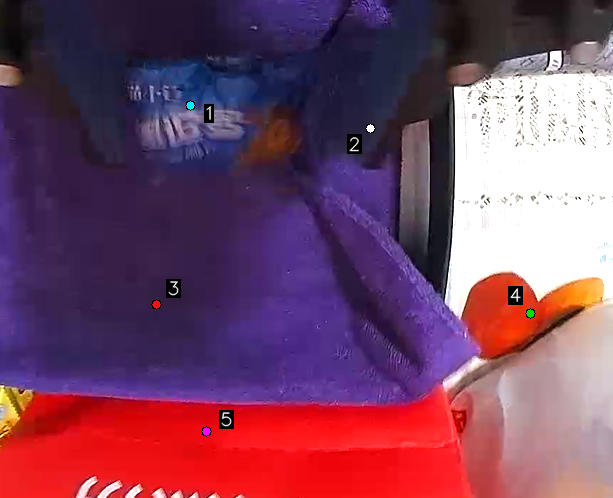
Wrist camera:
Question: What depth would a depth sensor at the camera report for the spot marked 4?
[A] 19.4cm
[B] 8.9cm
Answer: [A]

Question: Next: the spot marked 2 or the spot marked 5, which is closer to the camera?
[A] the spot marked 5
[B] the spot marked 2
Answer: [B]

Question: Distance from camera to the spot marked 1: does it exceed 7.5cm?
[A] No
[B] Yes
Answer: [B]

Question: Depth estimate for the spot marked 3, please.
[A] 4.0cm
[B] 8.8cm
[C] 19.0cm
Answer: [C]

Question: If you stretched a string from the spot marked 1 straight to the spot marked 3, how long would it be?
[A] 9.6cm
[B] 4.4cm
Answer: [A]

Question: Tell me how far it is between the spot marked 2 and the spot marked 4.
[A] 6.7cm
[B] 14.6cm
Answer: [B]

